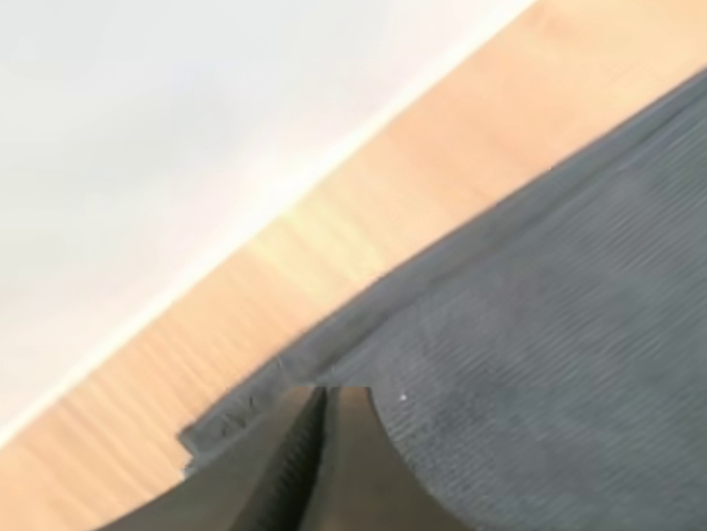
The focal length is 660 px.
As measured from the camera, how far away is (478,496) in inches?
6.58

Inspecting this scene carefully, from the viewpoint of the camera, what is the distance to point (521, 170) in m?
0.194

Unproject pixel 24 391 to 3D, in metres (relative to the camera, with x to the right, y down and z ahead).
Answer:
(-0.094, 0.036, 0.196)

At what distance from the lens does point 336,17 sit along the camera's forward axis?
0.550 feet

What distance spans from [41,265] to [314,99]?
0.083 meters

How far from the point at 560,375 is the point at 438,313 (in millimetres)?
37

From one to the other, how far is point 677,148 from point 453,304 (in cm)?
8.3

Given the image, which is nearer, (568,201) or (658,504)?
(658,504)

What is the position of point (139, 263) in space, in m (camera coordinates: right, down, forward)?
(-0.060, -0.001, 0.191)

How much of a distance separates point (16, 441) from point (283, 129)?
0.116 meters

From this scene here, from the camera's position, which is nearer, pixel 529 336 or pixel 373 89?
pixel 529 336

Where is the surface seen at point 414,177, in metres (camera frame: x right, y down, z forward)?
(0.019, -0.027, 0.199)

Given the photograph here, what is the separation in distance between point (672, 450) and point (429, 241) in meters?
0.085

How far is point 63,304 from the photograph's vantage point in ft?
0.595

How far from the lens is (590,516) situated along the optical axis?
161mm

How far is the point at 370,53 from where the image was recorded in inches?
7.50

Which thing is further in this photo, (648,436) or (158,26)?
(648,436)

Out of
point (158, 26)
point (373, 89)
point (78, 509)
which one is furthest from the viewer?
point (373, 89)

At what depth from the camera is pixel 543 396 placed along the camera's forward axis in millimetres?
171

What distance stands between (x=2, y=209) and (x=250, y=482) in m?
0.097

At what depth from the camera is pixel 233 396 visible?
0.613ft

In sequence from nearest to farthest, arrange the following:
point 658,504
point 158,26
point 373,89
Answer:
point 158,26 < point 658,504 < point 373,89

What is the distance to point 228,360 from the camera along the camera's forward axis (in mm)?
190
